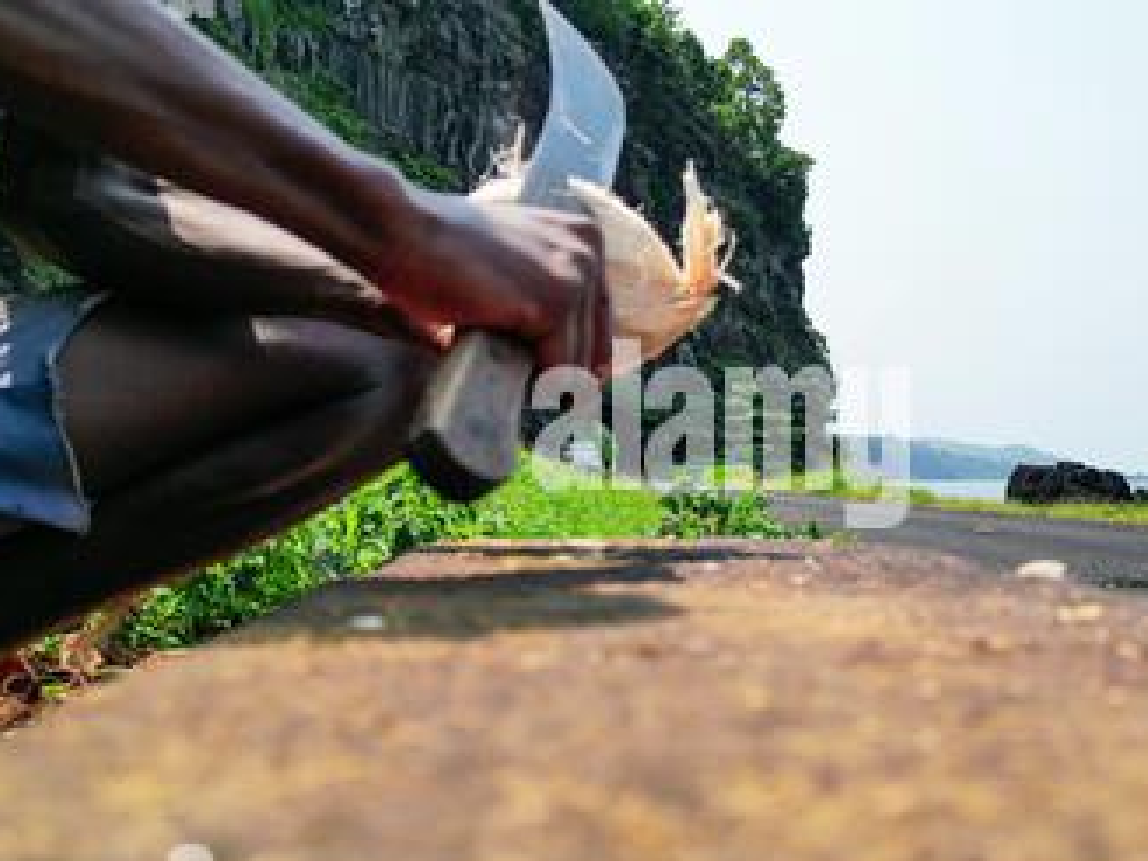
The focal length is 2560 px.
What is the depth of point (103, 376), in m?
1.562
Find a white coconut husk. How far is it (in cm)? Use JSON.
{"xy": [645, 257], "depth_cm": 185.0}
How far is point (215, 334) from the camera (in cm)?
160.6
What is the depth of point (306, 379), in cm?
164.7
